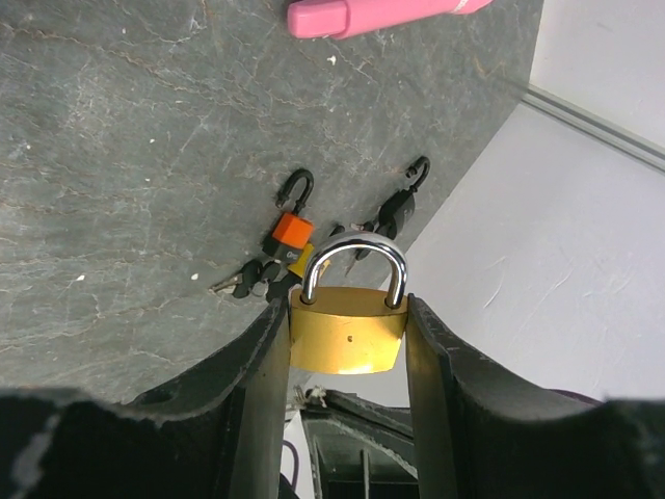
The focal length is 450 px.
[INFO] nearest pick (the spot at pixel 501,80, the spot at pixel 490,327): the spot at pixel 501,80
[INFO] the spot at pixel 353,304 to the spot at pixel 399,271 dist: 1.9 cm
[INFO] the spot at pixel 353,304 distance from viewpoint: 14.5 cm
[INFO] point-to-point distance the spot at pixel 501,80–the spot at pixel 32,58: 62.8 cm
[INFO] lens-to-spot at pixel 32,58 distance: 19.7 cm
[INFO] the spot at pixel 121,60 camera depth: 22.5 cm
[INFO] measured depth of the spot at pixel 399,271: 13.8 cm
